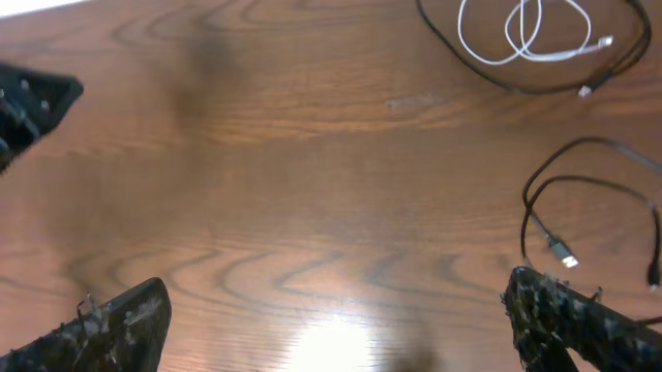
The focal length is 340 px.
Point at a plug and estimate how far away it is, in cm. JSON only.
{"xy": [562, 251], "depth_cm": 41.8}
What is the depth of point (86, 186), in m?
0.620
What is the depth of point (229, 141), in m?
0.568
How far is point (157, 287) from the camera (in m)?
0.092
